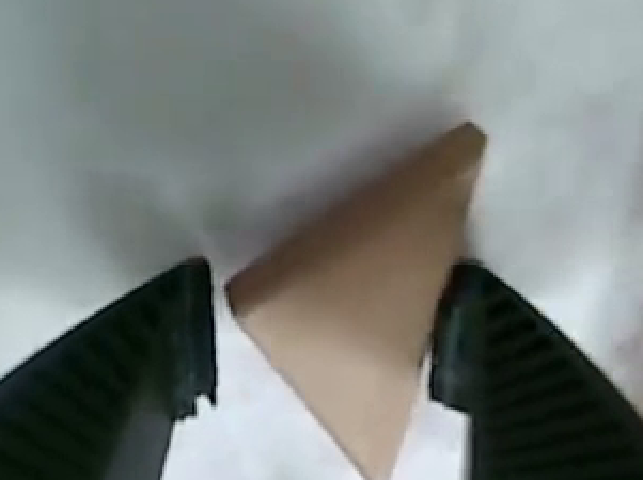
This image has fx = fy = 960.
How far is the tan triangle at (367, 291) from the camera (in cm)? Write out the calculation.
Real span: about 2.4 cm
Endpoints: (260, 257), (435, 313)
Apparent span = sqrt((435 - 260)^2 + (313 - 257)^2) = 184 px
Distance = focal length * real span / apparent span = 960 * 2.4 / 184 = 12.5 cm
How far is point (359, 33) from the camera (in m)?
0.117
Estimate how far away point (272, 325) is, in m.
0.124
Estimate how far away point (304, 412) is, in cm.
14.0
